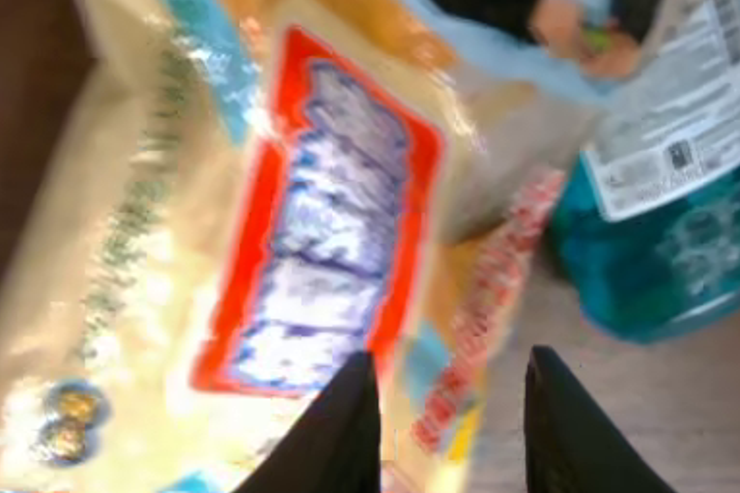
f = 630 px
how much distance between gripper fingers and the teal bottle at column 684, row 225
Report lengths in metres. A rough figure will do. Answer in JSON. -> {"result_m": 0.09}
